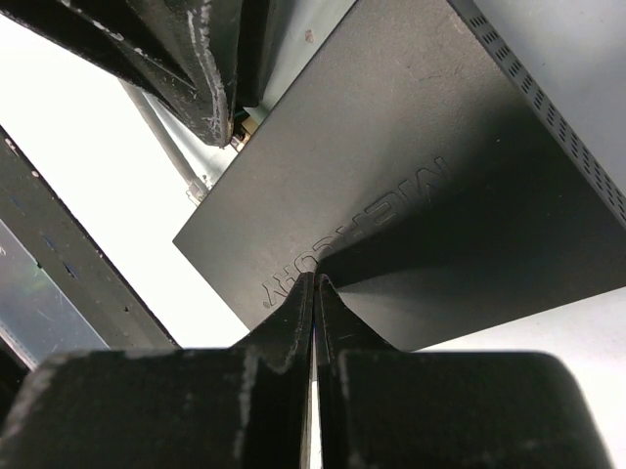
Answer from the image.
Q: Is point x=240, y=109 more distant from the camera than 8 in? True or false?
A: False.
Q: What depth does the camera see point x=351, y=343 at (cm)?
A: 8.0
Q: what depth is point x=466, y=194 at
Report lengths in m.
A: 0.108
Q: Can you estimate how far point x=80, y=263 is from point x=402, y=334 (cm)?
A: 29.5
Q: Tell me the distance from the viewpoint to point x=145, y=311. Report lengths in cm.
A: 31.1
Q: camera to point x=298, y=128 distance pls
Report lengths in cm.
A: 12.5
